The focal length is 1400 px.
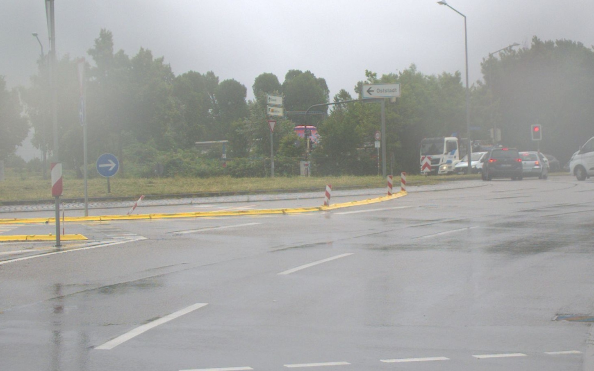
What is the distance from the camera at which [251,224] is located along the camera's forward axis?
25459 millimetres

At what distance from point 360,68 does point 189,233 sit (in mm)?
23197

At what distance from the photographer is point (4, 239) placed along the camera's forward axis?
21935 millimetres

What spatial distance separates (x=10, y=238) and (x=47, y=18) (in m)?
3.57

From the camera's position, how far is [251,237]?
22.5m

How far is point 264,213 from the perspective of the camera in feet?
94.5

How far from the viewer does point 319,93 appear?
151ft

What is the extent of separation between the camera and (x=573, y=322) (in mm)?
12409

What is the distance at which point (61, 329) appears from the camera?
68.7 feet

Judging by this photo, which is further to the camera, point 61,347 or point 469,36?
point 469,36

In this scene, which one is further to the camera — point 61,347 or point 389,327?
point 389,327

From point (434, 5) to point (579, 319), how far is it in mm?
33645

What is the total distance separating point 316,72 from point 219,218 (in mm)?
18398

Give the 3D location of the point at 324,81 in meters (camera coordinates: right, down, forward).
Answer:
(0.90, -3.36, 45.64)

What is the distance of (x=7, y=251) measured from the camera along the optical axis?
816 inches

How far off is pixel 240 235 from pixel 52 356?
411 cm

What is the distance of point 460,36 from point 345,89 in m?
4.13

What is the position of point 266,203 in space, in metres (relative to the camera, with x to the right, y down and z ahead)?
(-0.71, 0.41, 32.44)

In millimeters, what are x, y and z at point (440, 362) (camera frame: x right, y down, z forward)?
(1011, 1242, 9948)

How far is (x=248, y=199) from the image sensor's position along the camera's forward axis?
33911mm
